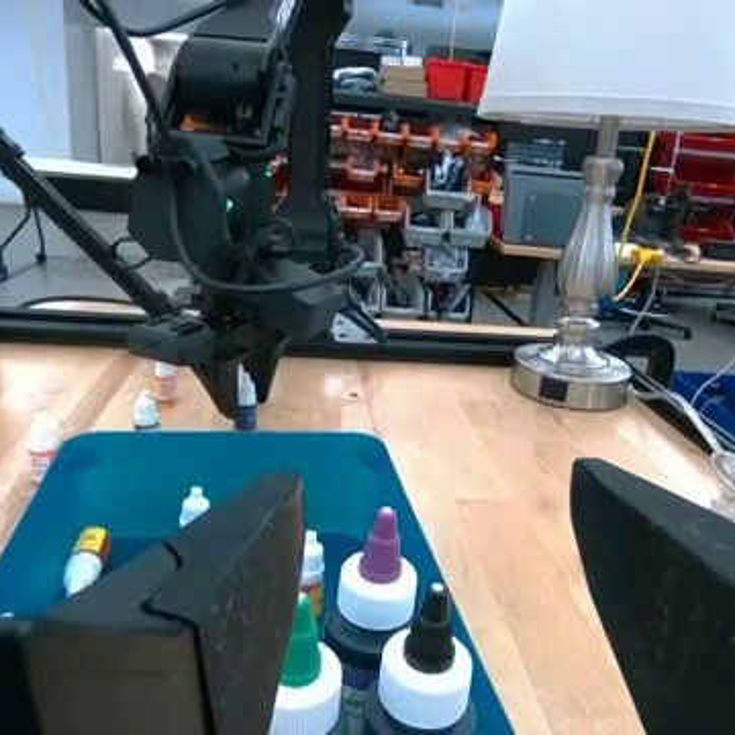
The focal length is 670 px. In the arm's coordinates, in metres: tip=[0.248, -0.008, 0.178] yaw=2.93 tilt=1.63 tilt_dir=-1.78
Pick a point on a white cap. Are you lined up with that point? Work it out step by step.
White cap: pixel (425, 697)
Going straight down, the gripper lands: below the picture
Error right in the picture ≈ 0.012 m
Error up in the picture ≈ 0.054 m
Picture right, in the arm's axes = (cos(yaw), sin(yaw)) = (cos(2.93), sin(2.93)) = (-0.978, 0.210)
Picture up, in the arm's axes = (-sin(yaw), cos(yaw)) = (-0.210, -0.978)
Move = error right * picture right + error up * picture up = 0.012 * (-0.978, 0.210) + 0.054 * (-0.210, -0.978) = (-0.023, -0.050) m
New position = tip + move = (0.248, -0.008) + (-0.023, -0.050) = (0.225, -0.058) m
Distance to move = sqrt((-0.023)^2 + (-0.050)^2) = 0.055 m
Lined up (within 0.02 m)? 0.055 >= 0.02, so no
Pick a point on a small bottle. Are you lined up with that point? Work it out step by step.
Small bottle: pixel (84, 564)
Going straight down, the gripper lands: below the picture
Error right in the picture ≈ -0.151 m
Error up in the picture ≈ 0.204 m
Picture right, in the arm's axes = (cos(yaw), sin(yaw)) = (cos(2.93), sin(2.93)) = (-0.978, 0.210)
Picture up, in the arm's axes = (-sin(yaw), cos(yaw)) = (-0.210, -0.978)
Move = error right * picture right + error up * picture up = -0.151 * (-0.978, 0.210) + 0.204 * (-0.210, -0.978) = (0.105, -0.231) m
New position = tip + move = (0.248, -0.008) + (0.105, -0.231) = (0.353, -0.239) m
Distance to move = sqrt(0.105^2 + (-0.231)^2) = 0.254 m
Lined up (within 0.02 m)? 0.254 >= 0.02, so no
